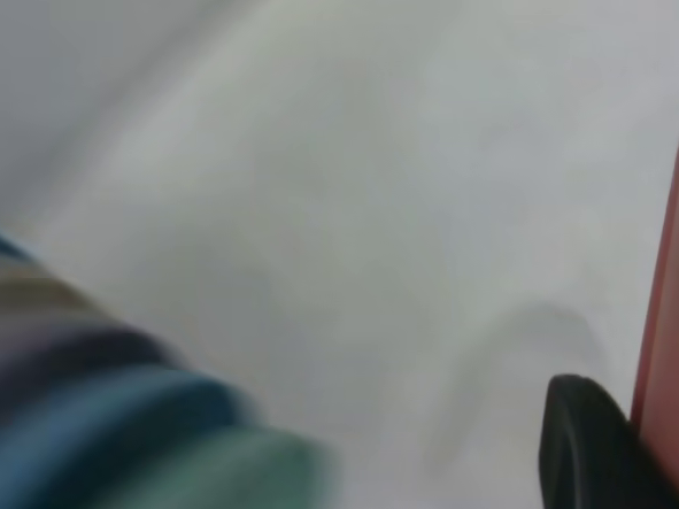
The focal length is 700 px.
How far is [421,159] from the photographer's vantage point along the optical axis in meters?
0.449

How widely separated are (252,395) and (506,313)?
5.98 inches

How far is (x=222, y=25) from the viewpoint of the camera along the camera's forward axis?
1.605 ft

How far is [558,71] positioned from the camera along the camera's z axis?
47.2cm

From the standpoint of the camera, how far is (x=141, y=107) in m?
0.461

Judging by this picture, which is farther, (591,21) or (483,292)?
(591,21)

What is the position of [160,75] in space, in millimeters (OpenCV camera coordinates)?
(-116, -116, 463)

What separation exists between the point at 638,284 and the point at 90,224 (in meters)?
0.331

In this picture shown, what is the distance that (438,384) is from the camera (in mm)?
389

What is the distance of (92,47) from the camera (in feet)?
1.373

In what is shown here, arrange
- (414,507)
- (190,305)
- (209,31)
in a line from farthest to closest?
(209,31) → (190,305) → (414,507)

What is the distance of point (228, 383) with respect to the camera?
0.397 meters

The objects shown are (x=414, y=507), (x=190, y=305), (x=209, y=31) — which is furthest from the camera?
(x=209, y=31)

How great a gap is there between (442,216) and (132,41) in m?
0.219

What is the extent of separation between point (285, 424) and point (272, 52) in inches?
10.00

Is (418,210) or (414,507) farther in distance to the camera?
(418,210)

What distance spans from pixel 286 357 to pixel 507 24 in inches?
10.95

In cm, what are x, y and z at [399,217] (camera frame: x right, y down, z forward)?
(3.7, -2.3, 43.2)

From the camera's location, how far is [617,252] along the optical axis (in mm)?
415

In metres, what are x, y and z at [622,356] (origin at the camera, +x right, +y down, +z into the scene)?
(0.156, 0.057, 0.388)

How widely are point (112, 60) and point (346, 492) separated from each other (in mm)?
289

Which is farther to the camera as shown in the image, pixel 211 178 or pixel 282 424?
pixel 211 178

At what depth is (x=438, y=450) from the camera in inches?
14.72
